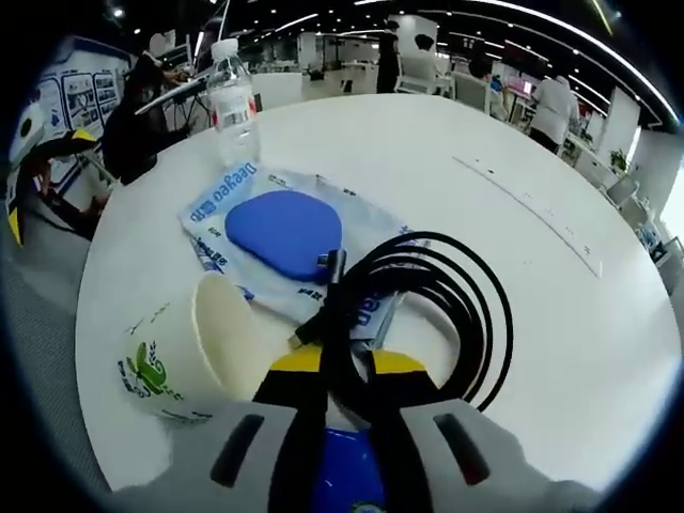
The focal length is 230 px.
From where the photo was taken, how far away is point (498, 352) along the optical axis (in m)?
0.117

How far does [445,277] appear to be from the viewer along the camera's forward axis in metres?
0.133

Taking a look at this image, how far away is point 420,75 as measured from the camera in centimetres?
191.3

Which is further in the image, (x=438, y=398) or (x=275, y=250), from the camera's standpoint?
(x=275, y=250)

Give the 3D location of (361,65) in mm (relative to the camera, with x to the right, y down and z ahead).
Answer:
(324, -3974, 3594)

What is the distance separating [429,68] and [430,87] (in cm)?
25.3

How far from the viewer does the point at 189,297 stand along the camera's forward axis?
6.8 cm

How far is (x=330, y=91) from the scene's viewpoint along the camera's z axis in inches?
155.17

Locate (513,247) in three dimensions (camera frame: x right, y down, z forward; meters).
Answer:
(0.167, -0.004, 0.181)

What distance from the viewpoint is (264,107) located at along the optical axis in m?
1.551

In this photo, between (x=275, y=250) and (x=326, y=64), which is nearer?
(x=275, y=250)

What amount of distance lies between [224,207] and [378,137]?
26.7cm

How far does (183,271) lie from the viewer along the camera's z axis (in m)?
0.155

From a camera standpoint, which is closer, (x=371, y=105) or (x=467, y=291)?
(x=467, y=291)

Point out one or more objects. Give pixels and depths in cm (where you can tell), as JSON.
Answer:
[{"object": "paper cup", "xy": [182, 347], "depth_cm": 5.7}, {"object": "blue packet", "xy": [347, 470]}, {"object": "white table", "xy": [534, 321], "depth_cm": 12.9}, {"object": "black cable", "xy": [428, 305]}, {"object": "clear bag", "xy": [369, 216]}, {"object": "water bottle", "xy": [235, 107]}]

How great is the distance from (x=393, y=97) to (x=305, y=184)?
0.626m

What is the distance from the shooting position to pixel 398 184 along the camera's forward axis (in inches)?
9.40

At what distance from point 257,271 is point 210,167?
0.235 meters
